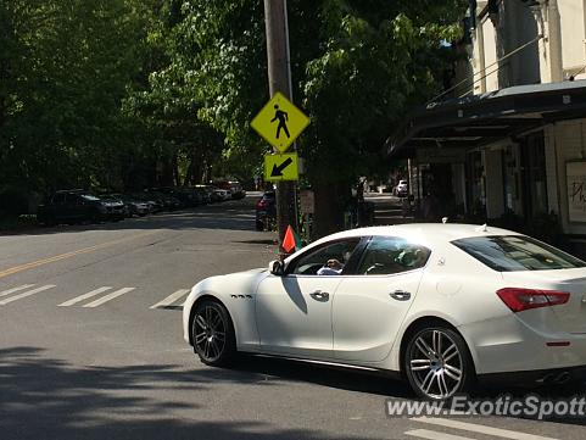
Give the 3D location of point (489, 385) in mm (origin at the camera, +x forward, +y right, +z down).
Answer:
(6256, 1537, 1298)

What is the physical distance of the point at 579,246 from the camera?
14293 mm

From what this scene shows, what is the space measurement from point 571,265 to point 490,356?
125cm

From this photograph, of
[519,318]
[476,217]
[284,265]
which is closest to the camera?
[519,318]

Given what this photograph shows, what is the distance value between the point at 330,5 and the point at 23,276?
8.68m

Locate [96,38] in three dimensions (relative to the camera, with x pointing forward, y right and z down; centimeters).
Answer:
(4486, -1104, -1022)

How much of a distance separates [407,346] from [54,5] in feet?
136

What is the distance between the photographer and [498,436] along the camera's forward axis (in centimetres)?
569

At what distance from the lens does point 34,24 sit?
43790 mm

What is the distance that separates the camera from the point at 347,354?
23.3 ft

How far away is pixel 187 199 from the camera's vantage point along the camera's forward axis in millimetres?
60969

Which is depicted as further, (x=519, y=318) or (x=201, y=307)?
(x=201, y=307)

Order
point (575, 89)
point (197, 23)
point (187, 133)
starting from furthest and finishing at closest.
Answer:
point (187, 133)
point (197, 23)
point (575, 89)

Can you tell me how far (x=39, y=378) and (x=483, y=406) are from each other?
4335 millimetres

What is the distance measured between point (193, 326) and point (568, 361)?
4088mm

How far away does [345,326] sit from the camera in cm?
711

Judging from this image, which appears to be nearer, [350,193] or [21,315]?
[21,315]

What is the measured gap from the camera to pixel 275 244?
2478 centimetres

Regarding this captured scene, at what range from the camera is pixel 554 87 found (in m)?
11.4

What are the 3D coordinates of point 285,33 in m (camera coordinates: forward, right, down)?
(12.84, -0.12, -3.00)

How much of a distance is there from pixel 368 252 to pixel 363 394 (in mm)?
1259

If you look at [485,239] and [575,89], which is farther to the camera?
[575,89]

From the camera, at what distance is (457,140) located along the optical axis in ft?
66.4
